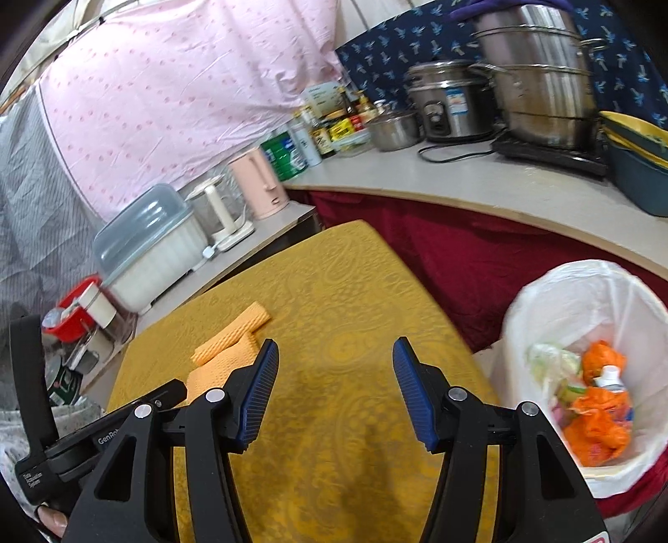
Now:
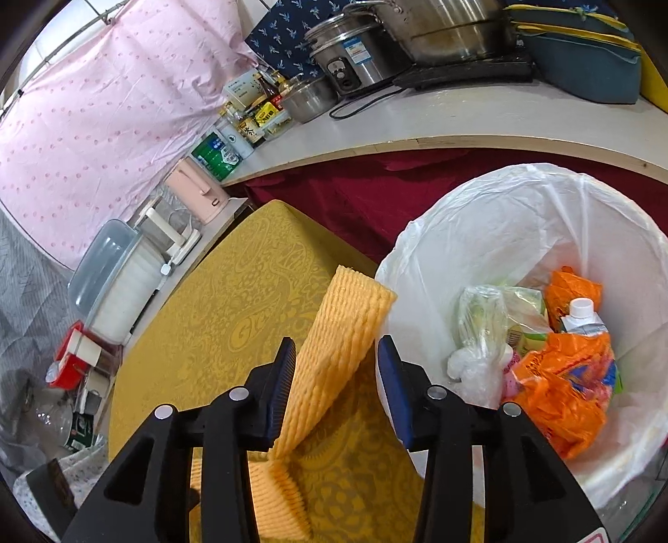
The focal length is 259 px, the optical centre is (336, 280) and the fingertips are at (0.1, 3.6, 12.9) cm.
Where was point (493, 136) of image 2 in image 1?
[579, 230]
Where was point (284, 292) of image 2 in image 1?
[397, 318]
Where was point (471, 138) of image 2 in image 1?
[563, 227]
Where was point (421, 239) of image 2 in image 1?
[533, 301]
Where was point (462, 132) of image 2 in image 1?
[556, 219]
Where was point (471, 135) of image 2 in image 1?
[565, 224]
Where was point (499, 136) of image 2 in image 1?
[584, 232]
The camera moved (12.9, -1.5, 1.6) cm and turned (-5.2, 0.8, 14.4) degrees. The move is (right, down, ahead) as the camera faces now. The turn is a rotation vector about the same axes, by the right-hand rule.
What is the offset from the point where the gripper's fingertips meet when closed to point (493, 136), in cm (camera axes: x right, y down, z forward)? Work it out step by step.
In image 1: (579, 230)
Lens distortion: too large to triangulate
Depth ≈ 20.3 cm
Right of the camera ≈ 16.5 cm
Down from the camera ≈ -15.0 cm
From the fingertips = (right, down, depth) - fingertips = (16.5, -15.0, 20.3) - (0.1, 3.6, 12.9) = (16.4, -18.6, 7.4) cm
Between the fingers? no
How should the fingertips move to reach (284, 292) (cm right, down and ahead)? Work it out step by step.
In image 1: (397, 318)
Lens distortion: small
Without the rotation = (397, 318) rotated by (5.2, -0.8, -14.4) degrees = (397, 279)
Parallax in x = 397 - 284 = 113 px
Pixels from centre = 397 - 336 = 61 px
Depth = (focal length · move right - pixels from centre · move ahead) / parallax = (259 · 12.9 - 61 · 1.6) / 113 = (3341.1 - 97.6) / 113 = 3243.5 / 113 = 28.7 cm
Right of the camera = (x - centre x) · depth / focal length = (284 - 336) · 28.7 / 259 = -5.8 cm
Down from the camera = (y - centre y) · depth / focal length = (292 - 280) · 28.7 / 259 = 1.3 cm
From the fingertips = (right, down, depth) - fingertips = (-5.8, 1.3, 28.7) - (0.1, 3.6, 12.9) = (-5.9, -2.3, 15.8) cm
Between the fingers? no
